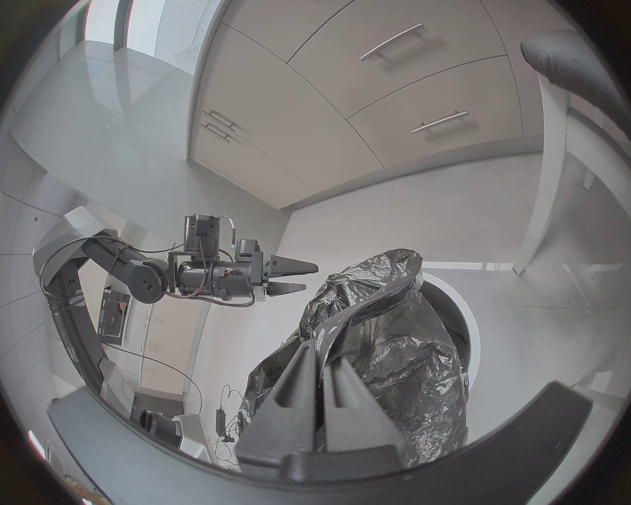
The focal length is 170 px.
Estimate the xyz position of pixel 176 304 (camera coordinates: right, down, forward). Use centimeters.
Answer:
(-175.4, 64.9, 174.6)

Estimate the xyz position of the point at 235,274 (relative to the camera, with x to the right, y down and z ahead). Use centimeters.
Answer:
(-11.5, 3.1, 23.4)

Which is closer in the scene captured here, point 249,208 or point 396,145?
point 396,145

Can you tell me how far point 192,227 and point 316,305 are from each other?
0.749 ft

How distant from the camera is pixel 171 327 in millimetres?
1678

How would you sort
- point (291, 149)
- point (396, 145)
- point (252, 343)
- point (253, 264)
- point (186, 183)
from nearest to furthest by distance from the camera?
1. point (253, 264)
2. point (396, 145)
3. point (291, 149)
4. point (186, 183)
5. point (252, 343)

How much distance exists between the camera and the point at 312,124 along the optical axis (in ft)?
1.49

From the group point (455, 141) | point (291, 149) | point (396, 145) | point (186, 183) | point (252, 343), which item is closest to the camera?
point (455, 141)

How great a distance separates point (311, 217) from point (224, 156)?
0.57 metres

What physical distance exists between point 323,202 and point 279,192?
256mm

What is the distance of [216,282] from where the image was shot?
0.741 feet

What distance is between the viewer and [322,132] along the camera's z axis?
473 mm

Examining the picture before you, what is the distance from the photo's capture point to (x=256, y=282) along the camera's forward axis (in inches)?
8.87

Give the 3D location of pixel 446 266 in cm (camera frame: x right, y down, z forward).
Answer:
(34.7, 3.5, 38.1)

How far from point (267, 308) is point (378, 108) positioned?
103.2cm

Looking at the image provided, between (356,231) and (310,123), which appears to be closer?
(310,123)

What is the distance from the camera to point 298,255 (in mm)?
932

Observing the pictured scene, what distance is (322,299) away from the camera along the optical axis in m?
0.27

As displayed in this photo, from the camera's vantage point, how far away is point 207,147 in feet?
2.12

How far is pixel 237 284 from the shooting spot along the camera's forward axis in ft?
0.76

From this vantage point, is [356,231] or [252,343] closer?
[356,231]

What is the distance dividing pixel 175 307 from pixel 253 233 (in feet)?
5.76

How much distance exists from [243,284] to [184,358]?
261.0 centimetres
